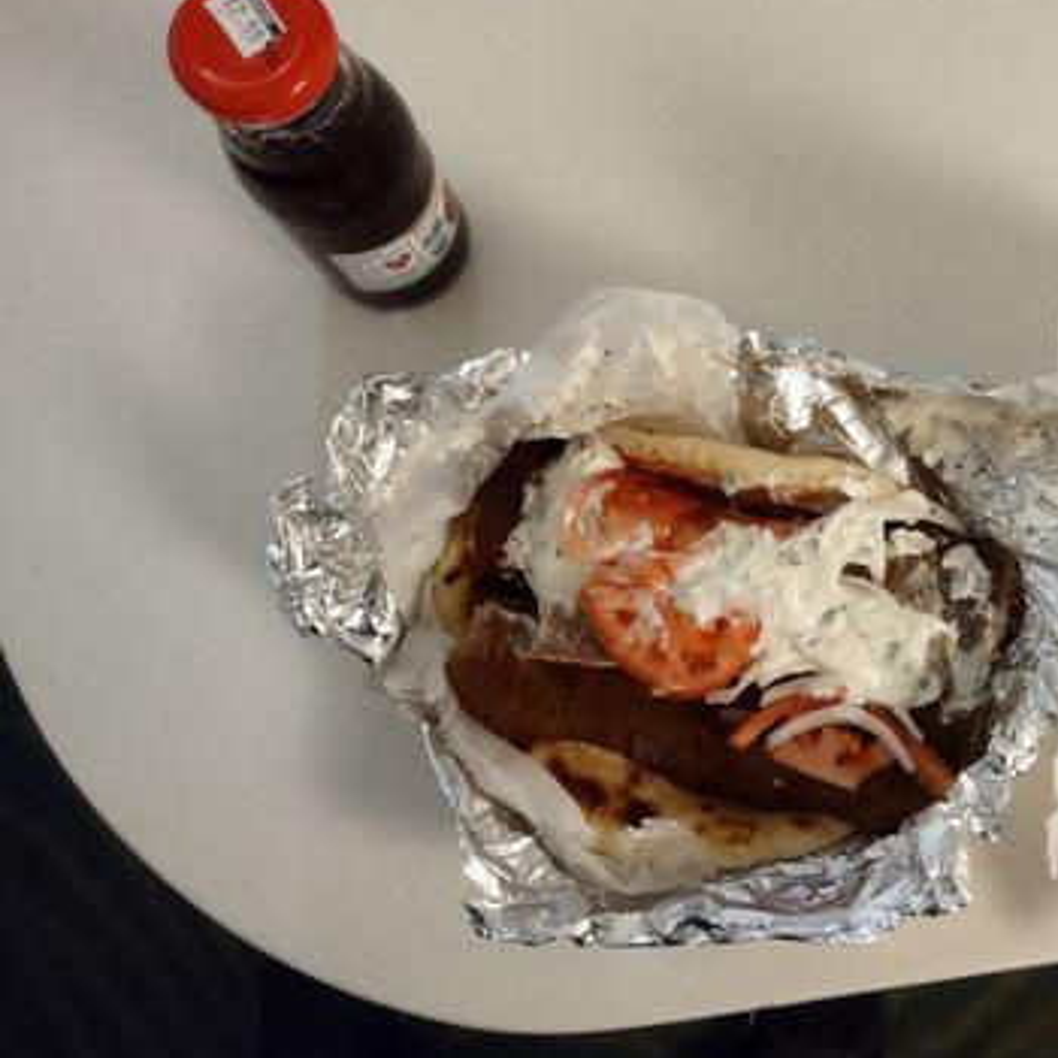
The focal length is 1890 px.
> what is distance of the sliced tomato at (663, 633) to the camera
602 mm
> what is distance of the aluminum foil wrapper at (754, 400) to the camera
619 mm
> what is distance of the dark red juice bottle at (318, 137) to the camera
565 mm
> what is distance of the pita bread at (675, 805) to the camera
609 mm
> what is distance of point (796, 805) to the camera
607 mm
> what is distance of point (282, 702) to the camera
637 mm
